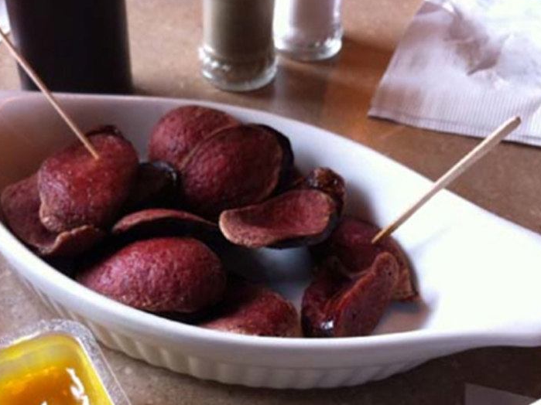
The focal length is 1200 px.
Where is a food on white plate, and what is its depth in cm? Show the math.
Position in the image: (183, 235)
Edges: (10, 185), (409, 275)
Size in pixels = √((409 − 10)² + (275 − 185)²) = 409 px
Actual size ≈ 13.3 cm
Distance = focal length × actual size ÷ size in pixels = 1200 × 13.3 ÷ 409 = 39.0 cm
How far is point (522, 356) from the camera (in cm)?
39.2
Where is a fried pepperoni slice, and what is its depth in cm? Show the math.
Position in the image: (159, 276)
Edges: (77, 276), (224, 276)
Size in pixels = 224 − 77 = 147 px
Actual size ≈ 4.5 cm
Distance = focal length × actual size ÷ size in pixels = 1200 × 4.5 ÷ 147 = 36.7 cm
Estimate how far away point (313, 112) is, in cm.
50.7
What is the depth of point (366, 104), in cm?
51.3
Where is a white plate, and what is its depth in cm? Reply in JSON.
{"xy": [438, 244], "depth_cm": 39.3}
